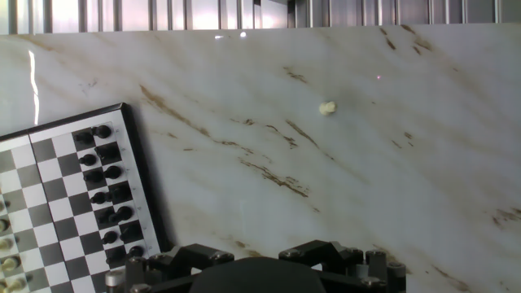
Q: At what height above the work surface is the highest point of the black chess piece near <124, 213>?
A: 2.5 cm.
